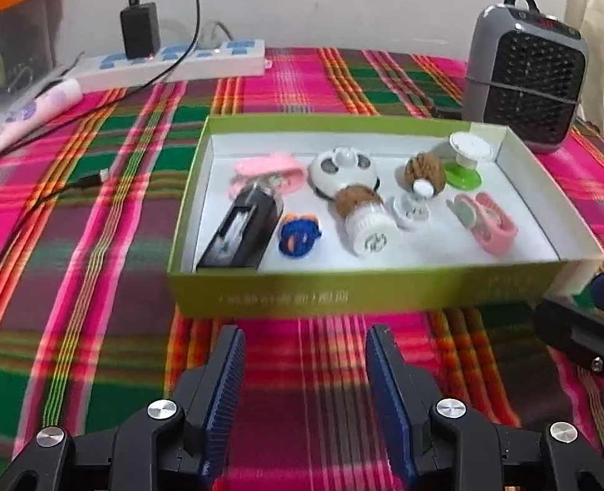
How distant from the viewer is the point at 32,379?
0.488 feet

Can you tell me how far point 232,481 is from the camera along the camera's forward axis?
0.424 feet

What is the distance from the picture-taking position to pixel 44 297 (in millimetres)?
184

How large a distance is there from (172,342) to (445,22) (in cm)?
62.6

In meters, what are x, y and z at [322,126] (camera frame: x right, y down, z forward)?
(0.015, -0.085, 0.266)

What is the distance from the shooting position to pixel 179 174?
0.864 ft

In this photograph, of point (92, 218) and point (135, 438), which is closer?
point (135, 438)

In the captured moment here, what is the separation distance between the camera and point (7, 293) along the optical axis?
18.3 centimetres

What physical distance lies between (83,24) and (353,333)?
620 mm

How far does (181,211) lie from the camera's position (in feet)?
0.602

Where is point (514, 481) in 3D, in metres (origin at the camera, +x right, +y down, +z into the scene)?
(0.045, 0.051, 0.062)

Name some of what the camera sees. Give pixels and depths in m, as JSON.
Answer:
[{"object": "plaid-covered bench", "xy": [55, 313], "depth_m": 0.178}]

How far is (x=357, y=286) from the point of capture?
6.62 inches

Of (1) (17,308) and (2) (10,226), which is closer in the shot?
(1) (17,308)

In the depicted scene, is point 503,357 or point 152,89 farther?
point 152,89

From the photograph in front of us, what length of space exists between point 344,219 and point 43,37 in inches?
22.01

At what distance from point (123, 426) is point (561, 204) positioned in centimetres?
26.5

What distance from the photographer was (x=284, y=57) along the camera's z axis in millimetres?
462
